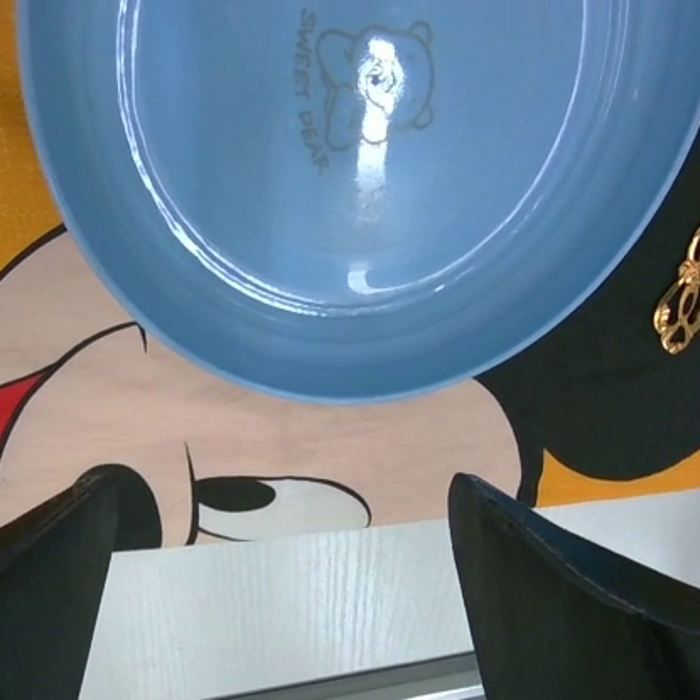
To bring the tool in line with the plate located at (346, 201), nudge it right.
The axial distance from the jaws to the plate located at (346, 201) is 107 mm.
